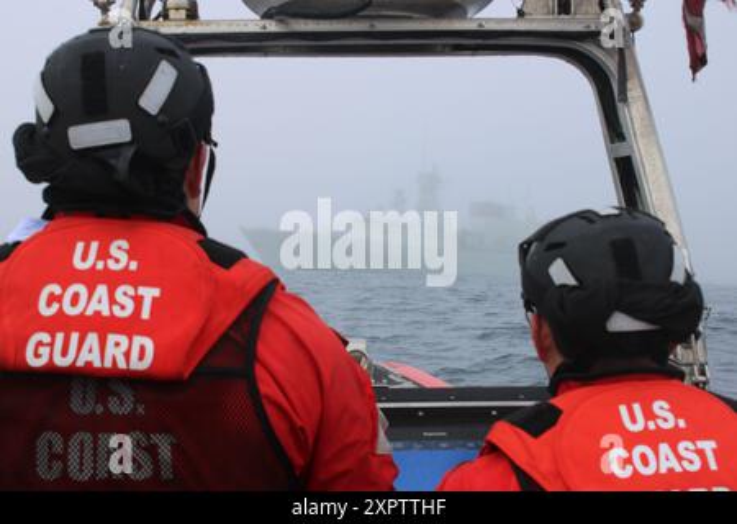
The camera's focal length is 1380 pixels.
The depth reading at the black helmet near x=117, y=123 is 1.81 metres.
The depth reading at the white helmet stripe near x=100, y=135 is 1.81 metres.
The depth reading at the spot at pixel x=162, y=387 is 1.74 metres.
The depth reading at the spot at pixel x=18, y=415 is 1.76 metres.
